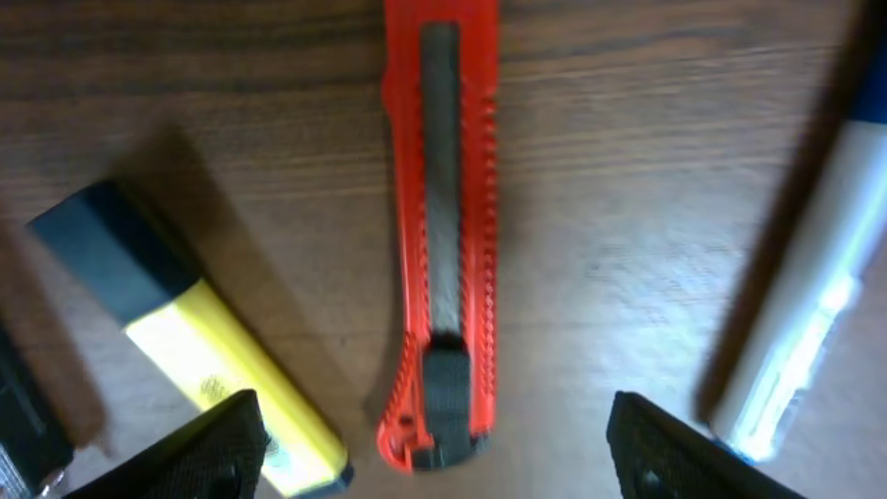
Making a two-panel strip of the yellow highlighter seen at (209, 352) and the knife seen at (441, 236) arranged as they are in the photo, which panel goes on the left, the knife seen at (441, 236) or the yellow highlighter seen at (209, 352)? the yellow highlighter
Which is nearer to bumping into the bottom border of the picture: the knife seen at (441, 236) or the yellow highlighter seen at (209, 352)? the yellow highlighter
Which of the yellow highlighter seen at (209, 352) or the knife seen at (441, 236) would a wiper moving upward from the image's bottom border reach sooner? the yellow highlighter
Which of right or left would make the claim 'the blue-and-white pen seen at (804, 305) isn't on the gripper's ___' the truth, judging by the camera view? left
